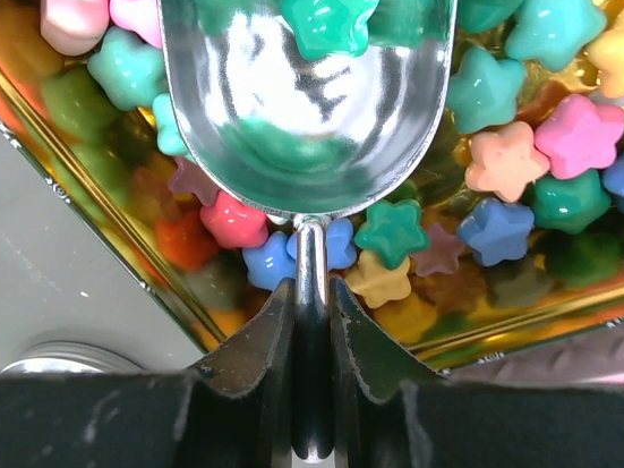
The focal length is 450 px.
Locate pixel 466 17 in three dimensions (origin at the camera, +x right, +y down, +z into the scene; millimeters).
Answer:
(38, -53, 105)

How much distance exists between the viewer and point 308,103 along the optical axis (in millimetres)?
105

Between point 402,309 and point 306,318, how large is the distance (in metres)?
0.055

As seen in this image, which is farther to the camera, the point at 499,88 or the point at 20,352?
the point at 20,352

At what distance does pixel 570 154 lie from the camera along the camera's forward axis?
120mm

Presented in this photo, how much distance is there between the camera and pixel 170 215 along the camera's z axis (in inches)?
5.47

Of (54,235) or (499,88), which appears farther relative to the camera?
(54,235)

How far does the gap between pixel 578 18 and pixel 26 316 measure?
24.2 centimetres

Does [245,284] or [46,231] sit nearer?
[245,284]

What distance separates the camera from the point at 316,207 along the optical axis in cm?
10.8

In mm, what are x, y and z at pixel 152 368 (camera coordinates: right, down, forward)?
(-79, 67, 222)

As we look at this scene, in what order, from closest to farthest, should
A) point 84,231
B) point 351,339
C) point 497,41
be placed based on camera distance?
point 351,339 → point 497,41 → point 84,231

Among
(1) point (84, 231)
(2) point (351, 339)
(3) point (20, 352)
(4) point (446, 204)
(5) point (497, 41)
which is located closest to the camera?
(2) point (351, 339)

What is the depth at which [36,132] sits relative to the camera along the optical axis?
10.5 cm

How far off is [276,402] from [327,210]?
1.94 inches

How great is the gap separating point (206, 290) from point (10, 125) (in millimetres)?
68

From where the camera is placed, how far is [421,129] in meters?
0.102

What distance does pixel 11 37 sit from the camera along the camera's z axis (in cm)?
10.9

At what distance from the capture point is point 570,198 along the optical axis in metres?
0.128

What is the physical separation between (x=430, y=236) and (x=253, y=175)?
0.069m

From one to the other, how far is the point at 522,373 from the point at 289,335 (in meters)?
0.083

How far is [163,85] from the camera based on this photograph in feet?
0.415

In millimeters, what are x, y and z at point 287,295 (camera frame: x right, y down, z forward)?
(-7, 17, 124)
